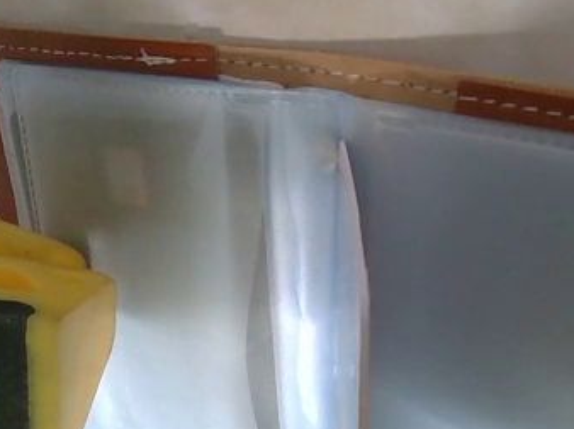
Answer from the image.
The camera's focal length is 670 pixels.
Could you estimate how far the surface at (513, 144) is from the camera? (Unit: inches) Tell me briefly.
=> 3.9 in.
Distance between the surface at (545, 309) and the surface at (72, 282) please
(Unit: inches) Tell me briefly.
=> About 3.1 in apart.
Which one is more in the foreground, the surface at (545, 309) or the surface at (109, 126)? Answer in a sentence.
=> The surface at (545, 309) is the nearer one.
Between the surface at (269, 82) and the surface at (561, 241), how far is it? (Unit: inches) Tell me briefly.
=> About 2.1 in.
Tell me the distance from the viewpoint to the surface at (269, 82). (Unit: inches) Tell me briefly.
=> Somewhere near 4.4 in.
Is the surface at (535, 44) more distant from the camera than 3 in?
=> yep
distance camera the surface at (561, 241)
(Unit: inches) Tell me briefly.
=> Approximately 3.9 in.
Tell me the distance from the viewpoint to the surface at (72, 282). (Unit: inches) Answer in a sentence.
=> It's 4.6 in away.
